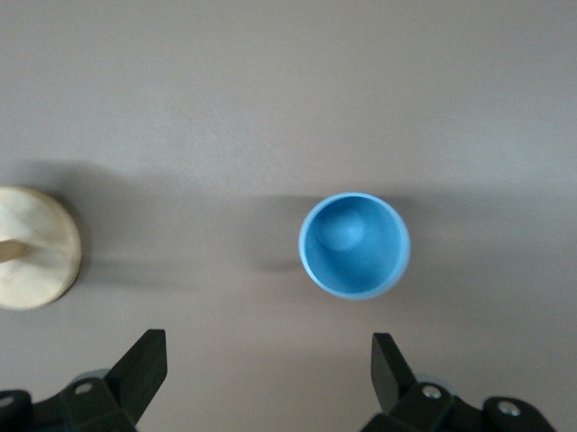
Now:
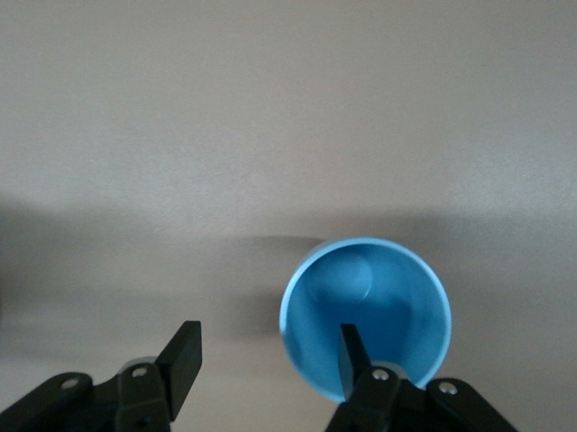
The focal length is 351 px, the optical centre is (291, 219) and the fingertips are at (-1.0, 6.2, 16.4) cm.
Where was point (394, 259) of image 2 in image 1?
[376, 211]
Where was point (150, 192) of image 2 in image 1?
[199, 162]
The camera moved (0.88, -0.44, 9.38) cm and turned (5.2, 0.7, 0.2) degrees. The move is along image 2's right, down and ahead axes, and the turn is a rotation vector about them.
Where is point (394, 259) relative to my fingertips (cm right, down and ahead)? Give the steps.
Same point in image 1: (376, 211)
Lens distortion: small
Without the rotation = (376, 211) rotated by (-5.2, -0.7, -0.2) degrees = (372, 243)
Disparity in x = 372 − 394 = -22 px
Pixels from centre = 372 − 291 = 81 px
Depth = (focal length × move right − pixels from centre × move ahead) / disparity = (351 × 0.88 − 81 × 9.38) / (-22) = (308.88 − 759.78) / (-22) = -450.9 / (-22) = 20.5 cm
Right of the camera = (x − centre x) × depth / focal length = (394 − 291) × 20.5 / 351 = 6.0 cm
Down from the camera = (y − centre y) × depth / focal length = (259 − 219) × 20.5 / 351 = 2.3 cm
From the fingertips = (right, down, depth) − fingertips = (6.0, 2.3, 20.5) − (-1.0, 6.2, 16.4) = (7.0, -3.9, 4.1) cm
Between the fingers? no
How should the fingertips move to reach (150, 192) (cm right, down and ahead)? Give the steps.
Same point in image 1: (199, 162)
Lens distortion: small
Without the rotation = (199, 162) rotated by (-5.2, -0.7, -0.2) degrees = (195, 195)
Disparity in x = 195 − 150 = 45 px
Pixels from centre = 195 − 291 = -96 px
Depth = (focal length × move right − pixels from centre × move ahead) / disparity = (351 × 0.88 − (-96) × 9.38) / 45 = (308.88 − (-900.48)) / 45 = 1209.36 / 45 = 26.9 cm
Right of the camera = (x − centre x) × depth / focal length = (150 − 291) × 26.9 / 351 = -10.8 cm
Down from the camera = (y − centre y) × depth / focal length = (192 − 219) × 26.9 / 351 = -2.1 cm
From the fingertips = (right, down, depth) − fingertips = (-10.8, -2.1, 26.9) − (-1.0, 6.2, 16.4) = (-9.8, -8.3, 10.5) cm
Between the fingers? no
